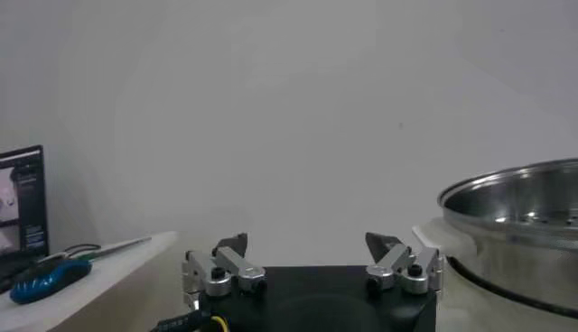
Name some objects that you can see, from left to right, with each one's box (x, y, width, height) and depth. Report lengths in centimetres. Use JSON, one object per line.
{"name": "black laptop", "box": [0, 146, 49, 146], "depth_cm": 60.5}
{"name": "blue screwdriver", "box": [10, 237, 141, 67], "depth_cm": 37.3}
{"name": "stainless steel pot", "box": [438, 159, 140, 151], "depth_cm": 28.9}

